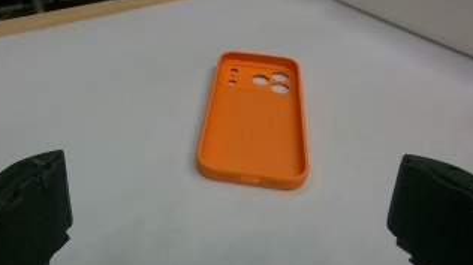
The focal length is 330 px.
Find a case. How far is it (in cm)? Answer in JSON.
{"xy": [255, 120], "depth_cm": 26.1}
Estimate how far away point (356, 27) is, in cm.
39.9
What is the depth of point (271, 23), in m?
0.397
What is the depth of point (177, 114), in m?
0.265
